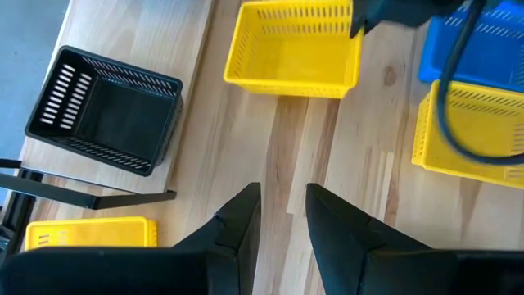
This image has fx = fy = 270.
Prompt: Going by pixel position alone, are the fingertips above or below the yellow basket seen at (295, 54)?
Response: below

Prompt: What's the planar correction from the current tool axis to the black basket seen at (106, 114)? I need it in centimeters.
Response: left by 23.2 cm, down by 2.3 cm

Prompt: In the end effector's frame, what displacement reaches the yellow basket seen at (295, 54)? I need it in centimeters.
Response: right by 3.6 cm, up by 5.5 cm, forward by 32.2 cm

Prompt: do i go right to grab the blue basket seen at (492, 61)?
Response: yes

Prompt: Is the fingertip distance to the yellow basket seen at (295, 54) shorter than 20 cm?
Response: no

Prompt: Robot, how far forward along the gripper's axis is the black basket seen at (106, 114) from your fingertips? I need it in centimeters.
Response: about 26.7 cm

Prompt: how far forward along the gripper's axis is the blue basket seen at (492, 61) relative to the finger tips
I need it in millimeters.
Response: about 304 mm

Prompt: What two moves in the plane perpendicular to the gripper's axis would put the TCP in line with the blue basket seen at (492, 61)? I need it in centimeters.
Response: right by 31.9 cm, up by 4.6 cm

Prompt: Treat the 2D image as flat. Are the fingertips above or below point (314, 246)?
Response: above

